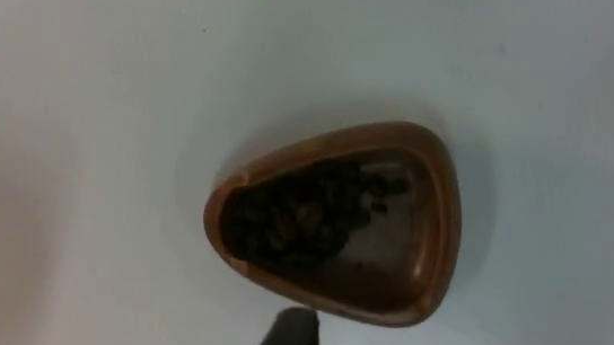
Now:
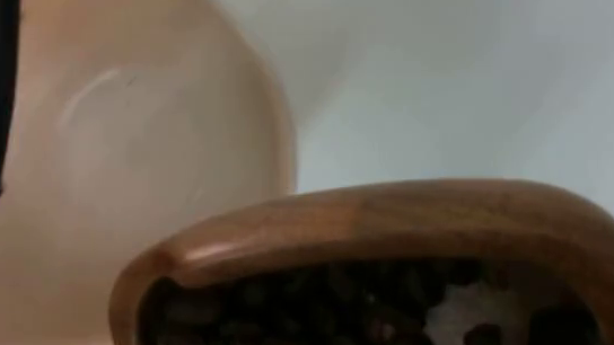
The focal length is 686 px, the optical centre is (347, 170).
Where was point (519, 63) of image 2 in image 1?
[287, 58]
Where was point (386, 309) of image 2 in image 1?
moved
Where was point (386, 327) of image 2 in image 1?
moved
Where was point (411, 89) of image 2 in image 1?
[167, 148]
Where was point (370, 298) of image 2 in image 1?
moved
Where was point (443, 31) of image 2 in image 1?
[172, 59]
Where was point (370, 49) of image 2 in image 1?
[94, 120]
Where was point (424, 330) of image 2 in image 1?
moved
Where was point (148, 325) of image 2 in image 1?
moved
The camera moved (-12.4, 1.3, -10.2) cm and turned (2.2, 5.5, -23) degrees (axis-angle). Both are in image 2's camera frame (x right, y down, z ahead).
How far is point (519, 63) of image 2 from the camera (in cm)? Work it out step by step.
Same point in image 1: (287, 58)
Lens distortion: small
Without the rotation = (287, 58) rotated by (-2.2, -5.5, 23) degrees = (266, 56)
Disparity in x = 266 - 519 = -253 px
Pixels from centre = 266 - 347 = -81 px
Depth = (focal length · move right - pixels from centre · move ahead) / disparity = (686 · (-12.4) - (-81) · (-10.2)) / (-253) = (-8506.4 - 826.2) / (-253) = -9332.6 / (-253) = 36.9 cm
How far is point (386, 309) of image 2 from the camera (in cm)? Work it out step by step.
Same point in image 1: it moved, so can't triangulate
Estimated depth ≈ 12.7 cm
